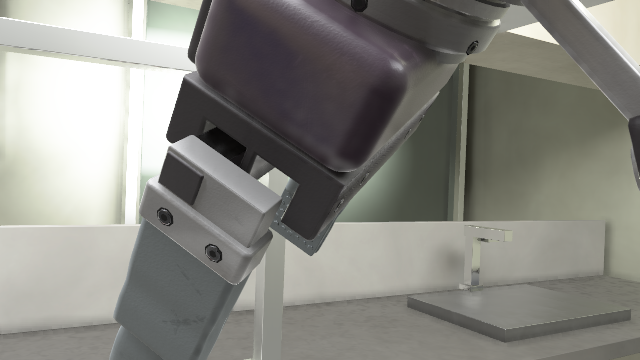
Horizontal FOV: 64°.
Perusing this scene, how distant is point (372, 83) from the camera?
10.5 cm

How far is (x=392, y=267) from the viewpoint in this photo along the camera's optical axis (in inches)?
80.04

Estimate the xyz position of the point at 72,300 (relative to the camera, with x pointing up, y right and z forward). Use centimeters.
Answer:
(-34.3, -70.5, 146.7)

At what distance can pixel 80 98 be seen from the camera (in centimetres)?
242.8

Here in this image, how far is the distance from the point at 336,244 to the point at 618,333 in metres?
0.96

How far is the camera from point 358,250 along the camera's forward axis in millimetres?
1951

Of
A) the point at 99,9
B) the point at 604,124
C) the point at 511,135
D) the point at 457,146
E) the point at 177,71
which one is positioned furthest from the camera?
the point at 457,146

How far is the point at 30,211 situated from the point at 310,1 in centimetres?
258.8

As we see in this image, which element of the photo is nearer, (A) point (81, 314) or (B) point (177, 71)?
(B) point (177, 71)

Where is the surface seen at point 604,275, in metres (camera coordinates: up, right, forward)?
(-0.504, 1.503, 2.723)

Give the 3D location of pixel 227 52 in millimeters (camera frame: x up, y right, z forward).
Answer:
(29, -21, 117)

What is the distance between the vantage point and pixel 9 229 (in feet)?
4.55

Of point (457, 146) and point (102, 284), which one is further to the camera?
point (457, 146)

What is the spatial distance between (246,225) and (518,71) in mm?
2341

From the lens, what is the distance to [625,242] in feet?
8.75

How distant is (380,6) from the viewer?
0.380 ft

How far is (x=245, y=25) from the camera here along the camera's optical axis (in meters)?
0.11

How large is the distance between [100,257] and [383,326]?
87.4 cm

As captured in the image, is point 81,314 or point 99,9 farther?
point 99,9

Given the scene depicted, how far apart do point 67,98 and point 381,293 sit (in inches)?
66.28

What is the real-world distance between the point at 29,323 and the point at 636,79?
5.314 feet

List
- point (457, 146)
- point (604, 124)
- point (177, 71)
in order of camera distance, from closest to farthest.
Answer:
1. point (177, 71)
2. point (604, 124)
3. point (457, 146)

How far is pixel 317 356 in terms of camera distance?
1311mm
